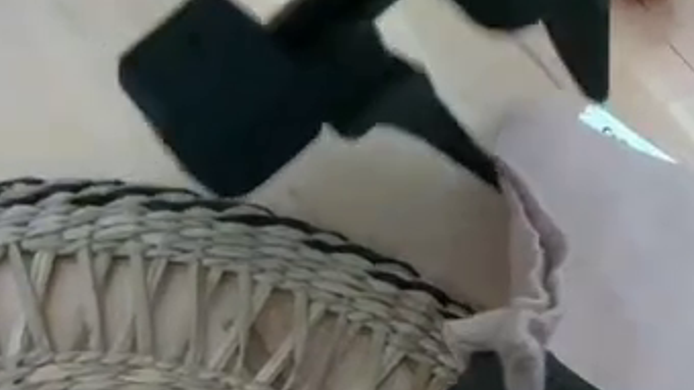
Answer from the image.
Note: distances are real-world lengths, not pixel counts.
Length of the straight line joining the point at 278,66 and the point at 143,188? 96 millimetres
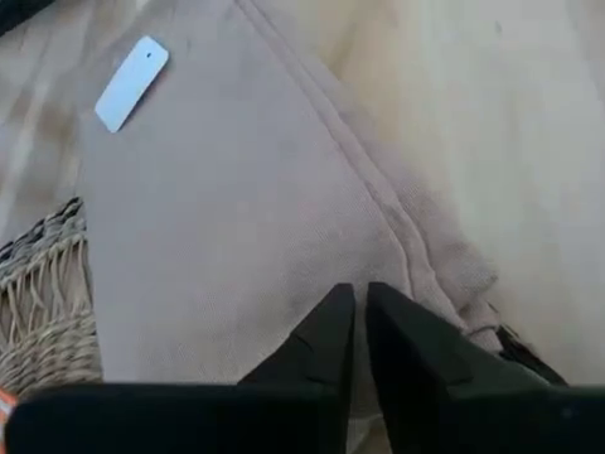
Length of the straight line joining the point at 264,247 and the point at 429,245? 53 millimetres
